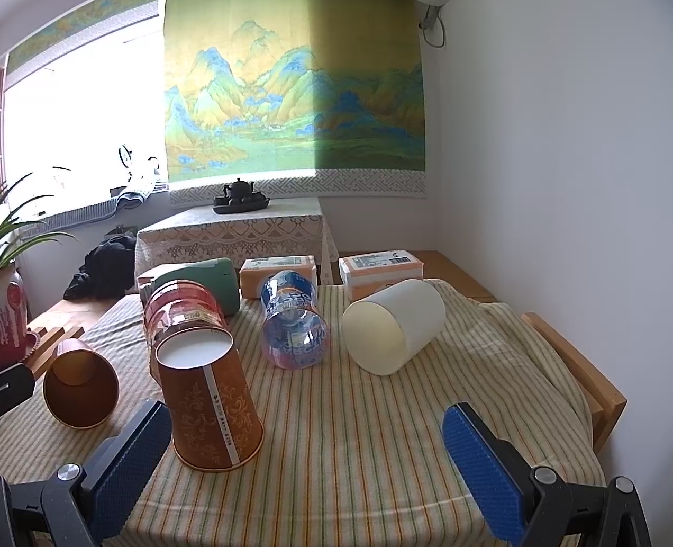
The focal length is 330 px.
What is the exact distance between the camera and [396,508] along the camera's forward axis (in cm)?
16.2

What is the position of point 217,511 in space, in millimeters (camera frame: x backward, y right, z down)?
(-153, -72, 147)

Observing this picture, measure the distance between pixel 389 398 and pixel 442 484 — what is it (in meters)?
0.10

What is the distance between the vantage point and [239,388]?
192 mm

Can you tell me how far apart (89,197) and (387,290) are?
7.637 ft

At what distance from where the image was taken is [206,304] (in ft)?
0.92

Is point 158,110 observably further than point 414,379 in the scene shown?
Yes

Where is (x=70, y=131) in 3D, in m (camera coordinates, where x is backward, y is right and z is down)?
(-1.571, -1.828, -1.091)

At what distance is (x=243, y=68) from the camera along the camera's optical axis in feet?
4.90

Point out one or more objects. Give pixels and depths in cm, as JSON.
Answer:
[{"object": "table", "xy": [357, 450], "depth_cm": 21.1}, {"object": "blue bottle", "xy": [294, 326], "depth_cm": 29.7}, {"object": "cream cup", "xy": [392, 326], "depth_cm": 27.5}]

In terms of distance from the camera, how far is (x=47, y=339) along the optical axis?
14.94 inches

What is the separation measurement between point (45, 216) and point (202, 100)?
1418 millimetres

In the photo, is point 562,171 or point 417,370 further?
point 562,171

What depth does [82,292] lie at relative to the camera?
1.27 m

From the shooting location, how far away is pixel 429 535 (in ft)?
0.46

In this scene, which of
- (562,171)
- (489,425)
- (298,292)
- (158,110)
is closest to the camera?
(489,425)

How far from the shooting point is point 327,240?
1.14 m

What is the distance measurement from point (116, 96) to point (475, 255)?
2293mm
